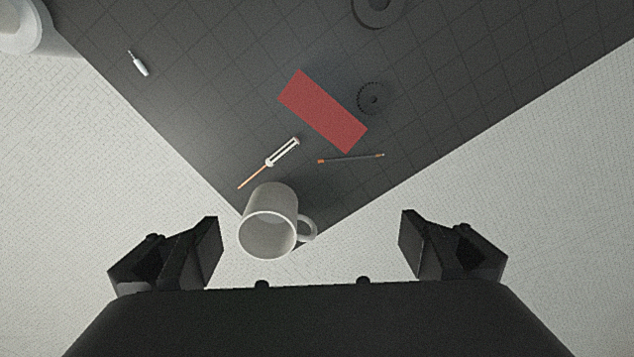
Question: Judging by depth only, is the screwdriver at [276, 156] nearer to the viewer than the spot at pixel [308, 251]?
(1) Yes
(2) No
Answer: 1

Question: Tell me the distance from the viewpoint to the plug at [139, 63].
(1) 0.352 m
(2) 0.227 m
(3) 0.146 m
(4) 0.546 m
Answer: 1

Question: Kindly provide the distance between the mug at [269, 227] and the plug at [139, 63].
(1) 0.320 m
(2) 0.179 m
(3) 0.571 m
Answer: 1

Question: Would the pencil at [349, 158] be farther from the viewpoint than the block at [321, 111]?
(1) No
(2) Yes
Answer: 2

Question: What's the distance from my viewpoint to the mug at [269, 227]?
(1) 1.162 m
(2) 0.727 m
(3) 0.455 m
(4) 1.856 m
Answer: 3

